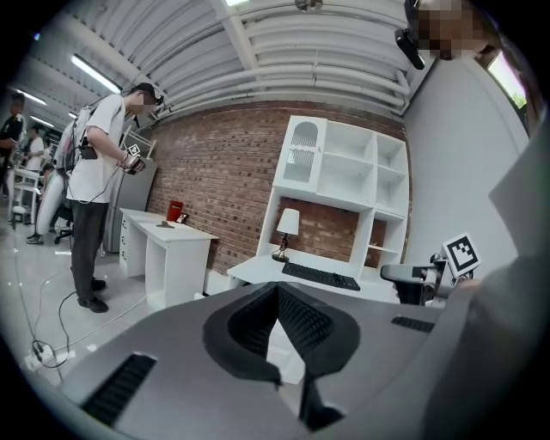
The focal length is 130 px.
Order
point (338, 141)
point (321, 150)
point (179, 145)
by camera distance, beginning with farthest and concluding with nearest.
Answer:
point (179, 145) > point (338, 141) > point (321, 150)

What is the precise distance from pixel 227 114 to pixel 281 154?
4.397 feet

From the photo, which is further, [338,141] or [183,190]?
[183,190]

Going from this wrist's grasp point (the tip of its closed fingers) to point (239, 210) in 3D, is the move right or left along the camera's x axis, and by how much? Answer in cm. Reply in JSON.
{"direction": "left", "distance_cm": 36.6}

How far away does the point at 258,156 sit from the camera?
1287mm

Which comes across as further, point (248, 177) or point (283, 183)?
point (248, 177)

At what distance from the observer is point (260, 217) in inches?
48.16

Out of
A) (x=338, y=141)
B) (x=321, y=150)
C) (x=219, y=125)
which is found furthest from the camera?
(x=219, y=125)

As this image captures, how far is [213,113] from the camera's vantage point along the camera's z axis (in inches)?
59.94

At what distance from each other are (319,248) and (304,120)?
1.083m

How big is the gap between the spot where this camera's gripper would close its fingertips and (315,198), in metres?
0.900

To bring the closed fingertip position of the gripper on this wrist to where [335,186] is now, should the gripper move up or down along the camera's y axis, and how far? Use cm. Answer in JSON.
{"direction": "up", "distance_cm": 33.5}

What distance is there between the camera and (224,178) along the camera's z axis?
1345mm

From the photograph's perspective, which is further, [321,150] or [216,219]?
[216,219]

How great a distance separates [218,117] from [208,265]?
1990 millimetres

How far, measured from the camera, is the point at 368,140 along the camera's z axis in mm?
877

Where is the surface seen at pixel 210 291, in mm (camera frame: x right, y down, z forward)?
(-708, 798, 1244)

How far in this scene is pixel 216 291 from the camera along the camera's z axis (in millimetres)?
1235

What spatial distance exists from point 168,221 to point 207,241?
0.632 meters

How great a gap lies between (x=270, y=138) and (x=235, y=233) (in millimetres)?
1078

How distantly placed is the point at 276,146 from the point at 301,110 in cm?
59.3

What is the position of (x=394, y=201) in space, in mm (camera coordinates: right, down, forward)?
(969, -148, 827)

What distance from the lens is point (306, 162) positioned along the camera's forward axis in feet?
2.806

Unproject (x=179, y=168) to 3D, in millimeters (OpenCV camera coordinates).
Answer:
(-1363, -726, 1534)

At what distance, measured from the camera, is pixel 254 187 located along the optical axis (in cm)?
126.2

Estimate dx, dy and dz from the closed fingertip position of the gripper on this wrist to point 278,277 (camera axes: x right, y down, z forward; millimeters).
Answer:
(10, 226, 489)

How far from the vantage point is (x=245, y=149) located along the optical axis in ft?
4.356
